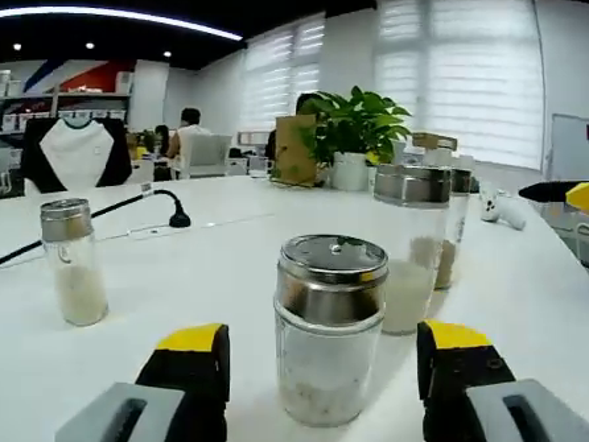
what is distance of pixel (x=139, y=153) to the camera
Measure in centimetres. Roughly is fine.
241 centimetres

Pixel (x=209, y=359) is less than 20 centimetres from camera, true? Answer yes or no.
Yes

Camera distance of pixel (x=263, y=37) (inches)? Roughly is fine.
136 inches

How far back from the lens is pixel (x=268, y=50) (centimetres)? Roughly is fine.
340 centimetres

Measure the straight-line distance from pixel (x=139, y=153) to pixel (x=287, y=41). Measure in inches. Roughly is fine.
92 inches

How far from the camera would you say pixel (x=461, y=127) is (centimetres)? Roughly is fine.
193 centimetres

